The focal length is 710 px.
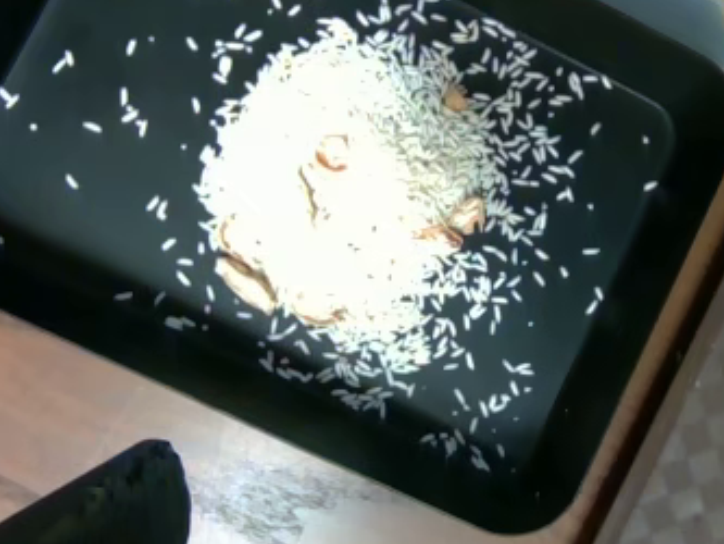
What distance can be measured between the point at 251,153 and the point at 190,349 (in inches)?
3.11

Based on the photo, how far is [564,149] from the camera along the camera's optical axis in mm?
279

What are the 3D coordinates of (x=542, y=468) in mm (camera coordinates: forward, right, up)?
(276, 72, -78)

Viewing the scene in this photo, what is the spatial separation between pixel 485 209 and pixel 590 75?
0.071 metres

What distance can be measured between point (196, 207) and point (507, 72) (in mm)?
135

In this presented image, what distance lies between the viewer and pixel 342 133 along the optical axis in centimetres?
28.4

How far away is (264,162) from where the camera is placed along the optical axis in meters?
0.286

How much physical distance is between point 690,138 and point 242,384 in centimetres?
20.2

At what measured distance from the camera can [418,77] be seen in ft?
0.924

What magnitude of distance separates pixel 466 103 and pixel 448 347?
0.323 feet

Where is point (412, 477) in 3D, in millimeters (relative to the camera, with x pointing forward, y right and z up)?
(273, 20, -77)

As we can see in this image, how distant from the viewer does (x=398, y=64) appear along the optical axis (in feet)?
0.925

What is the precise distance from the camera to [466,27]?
28.0cm

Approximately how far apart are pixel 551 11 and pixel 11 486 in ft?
0.908

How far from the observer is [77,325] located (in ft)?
0.914

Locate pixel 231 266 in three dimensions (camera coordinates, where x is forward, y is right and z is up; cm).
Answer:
(28.8, -4.9, 0.3)

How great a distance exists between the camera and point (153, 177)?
28.9 cm

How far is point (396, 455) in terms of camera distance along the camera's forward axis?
0.281 m
